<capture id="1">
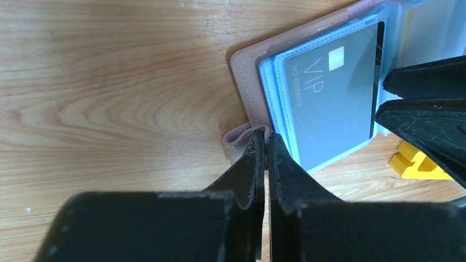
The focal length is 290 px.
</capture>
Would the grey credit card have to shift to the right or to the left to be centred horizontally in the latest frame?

Left.

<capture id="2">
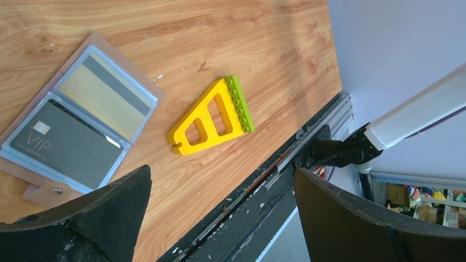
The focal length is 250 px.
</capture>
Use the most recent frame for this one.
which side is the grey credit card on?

Left.

